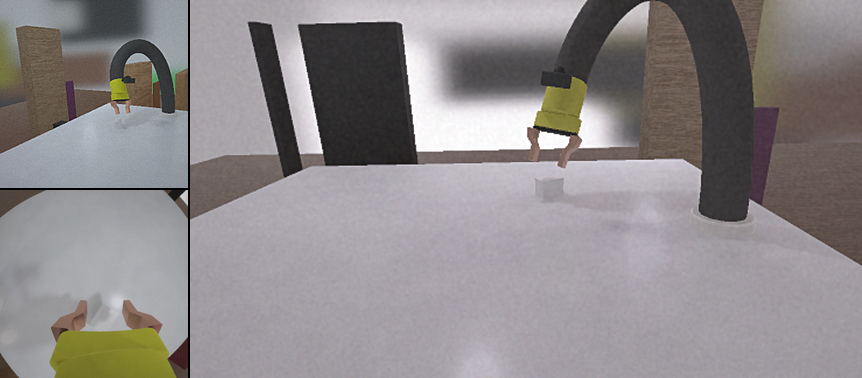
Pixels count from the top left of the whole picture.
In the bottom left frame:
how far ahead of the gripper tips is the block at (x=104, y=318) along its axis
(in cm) Approx. 2.3 centimetres.
